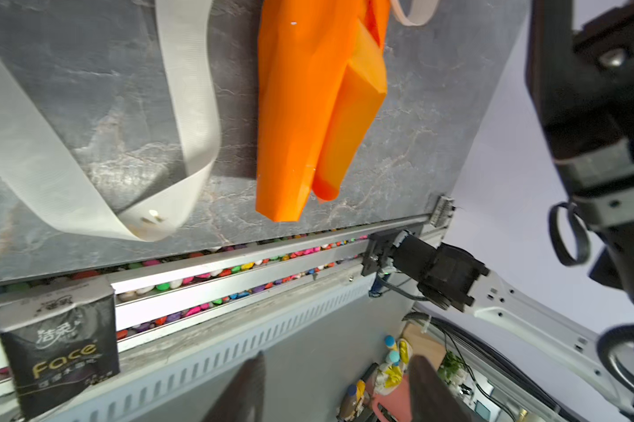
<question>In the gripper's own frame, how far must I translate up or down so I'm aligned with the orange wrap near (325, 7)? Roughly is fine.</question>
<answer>Move the gripper 10 centimeters up.</answer>
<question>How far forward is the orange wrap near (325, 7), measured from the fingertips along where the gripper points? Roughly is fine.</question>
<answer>13 centimeters in the pointing direction.</answer>
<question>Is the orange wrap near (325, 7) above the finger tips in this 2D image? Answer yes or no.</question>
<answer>Yes.</answer>
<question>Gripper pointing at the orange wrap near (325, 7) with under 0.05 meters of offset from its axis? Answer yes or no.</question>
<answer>No</answer>
